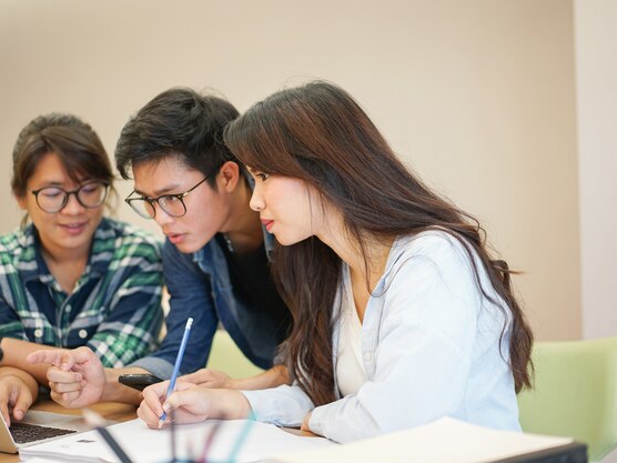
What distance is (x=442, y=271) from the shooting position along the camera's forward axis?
127 cm

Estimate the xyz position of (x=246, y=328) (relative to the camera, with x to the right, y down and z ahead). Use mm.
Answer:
(-149, 233, 2057)

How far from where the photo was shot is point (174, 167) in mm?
1770

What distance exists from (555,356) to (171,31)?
270cm

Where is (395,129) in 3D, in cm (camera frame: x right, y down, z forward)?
(35, -41, 341)

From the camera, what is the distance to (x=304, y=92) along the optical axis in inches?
55.6

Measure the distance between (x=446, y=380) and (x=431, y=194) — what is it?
0.34m

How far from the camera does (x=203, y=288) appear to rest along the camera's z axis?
79.1 inches

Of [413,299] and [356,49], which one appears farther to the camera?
[356,49]

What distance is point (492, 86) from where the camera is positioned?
321 centimetres

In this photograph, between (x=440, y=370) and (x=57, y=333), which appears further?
(x=57, y=333)

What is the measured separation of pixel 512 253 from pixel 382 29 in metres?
1.03

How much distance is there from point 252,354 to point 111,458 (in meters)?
0.96

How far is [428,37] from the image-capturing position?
3325mm

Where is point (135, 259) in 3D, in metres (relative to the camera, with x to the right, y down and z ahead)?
(-0.42, 0.07, 2.09)

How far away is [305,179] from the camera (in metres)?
1.38

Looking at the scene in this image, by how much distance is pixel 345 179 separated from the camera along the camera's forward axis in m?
1.36

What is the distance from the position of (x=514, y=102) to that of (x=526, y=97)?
0.05m

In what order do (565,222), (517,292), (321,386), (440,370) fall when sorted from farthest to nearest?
(565,222), (517,292), (321,386), (440,370)

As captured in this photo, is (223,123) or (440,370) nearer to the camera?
(440,370)

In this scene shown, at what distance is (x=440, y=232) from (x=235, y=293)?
0.80 meters

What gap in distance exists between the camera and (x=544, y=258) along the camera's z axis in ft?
10.3

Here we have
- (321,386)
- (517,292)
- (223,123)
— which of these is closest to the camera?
(321,386)
